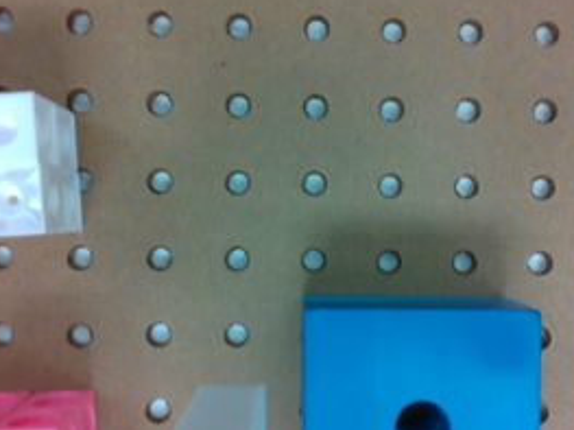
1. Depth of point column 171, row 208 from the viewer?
Roughly 21.2 cm
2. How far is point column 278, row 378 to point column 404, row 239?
Roughly 6.0 cm
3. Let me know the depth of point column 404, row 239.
Roughly 21.4 cm
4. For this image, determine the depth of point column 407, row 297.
Roughly 21.0 cm
